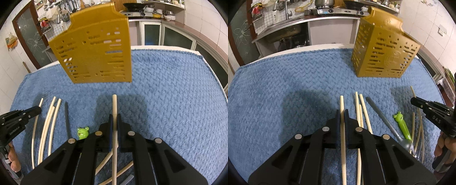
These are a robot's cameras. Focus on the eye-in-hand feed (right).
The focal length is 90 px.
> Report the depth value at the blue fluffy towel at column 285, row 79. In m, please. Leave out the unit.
0.183
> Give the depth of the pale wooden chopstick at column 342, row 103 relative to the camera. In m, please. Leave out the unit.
0.150
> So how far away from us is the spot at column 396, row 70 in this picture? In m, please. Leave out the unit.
0.205
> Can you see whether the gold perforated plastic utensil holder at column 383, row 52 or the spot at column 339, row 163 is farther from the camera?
gold perforated plastic utensil holder at column 383, row 52
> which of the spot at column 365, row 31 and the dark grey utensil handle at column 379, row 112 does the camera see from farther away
dark grey utensil handle at column 379, row 112
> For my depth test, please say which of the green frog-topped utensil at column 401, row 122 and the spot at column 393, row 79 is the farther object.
spot at column 393, row 79
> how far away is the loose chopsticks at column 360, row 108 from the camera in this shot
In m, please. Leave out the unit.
0.164
